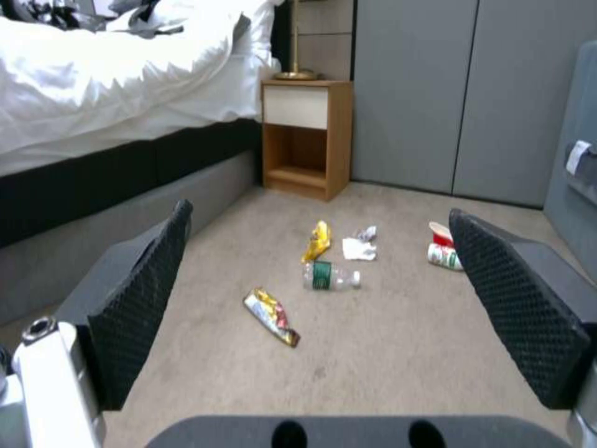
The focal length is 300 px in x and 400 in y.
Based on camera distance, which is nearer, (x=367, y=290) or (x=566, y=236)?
(x=367, y=290)

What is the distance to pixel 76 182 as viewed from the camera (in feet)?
2.543

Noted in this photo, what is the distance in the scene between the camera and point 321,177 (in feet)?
5.034

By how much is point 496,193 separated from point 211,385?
1.472 metres

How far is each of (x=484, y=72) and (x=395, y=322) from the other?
1.099m

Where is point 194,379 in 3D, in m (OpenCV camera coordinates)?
(-0.212, 0.236, 0.614)

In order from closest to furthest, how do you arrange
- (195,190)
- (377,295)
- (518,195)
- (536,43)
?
(377,295) < (195,190) < (536,43) < (518,195)

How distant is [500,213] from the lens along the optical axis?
1371 mm

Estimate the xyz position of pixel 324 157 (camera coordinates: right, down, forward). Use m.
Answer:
(0.144, -0.279, 1.682)

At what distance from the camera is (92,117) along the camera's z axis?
738mm

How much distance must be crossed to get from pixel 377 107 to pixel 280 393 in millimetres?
1288

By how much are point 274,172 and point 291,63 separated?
0.456 metres

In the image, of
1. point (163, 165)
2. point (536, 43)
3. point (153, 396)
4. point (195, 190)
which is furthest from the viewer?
point (536, 43)

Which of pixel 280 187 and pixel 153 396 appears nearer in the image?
pixel 153 396

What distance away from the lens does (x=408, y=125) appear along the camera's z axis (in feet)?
5.049

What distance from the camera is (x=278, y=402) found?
568mm

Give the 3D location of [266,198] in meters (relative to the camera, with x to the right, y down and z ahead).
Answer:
(-0.160, -0.097, 1.499)

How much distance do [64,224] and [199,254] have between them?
38.1 cm

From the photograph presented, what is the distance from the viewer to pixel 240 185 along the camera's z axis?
1483 millimetres

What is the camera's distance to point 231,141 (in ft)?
4.346

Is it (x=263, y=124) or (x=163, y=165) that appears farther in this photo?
(x=263, y=124)

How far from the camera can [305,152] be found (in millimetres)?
1739

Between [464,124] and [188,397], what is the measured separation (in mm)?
1459
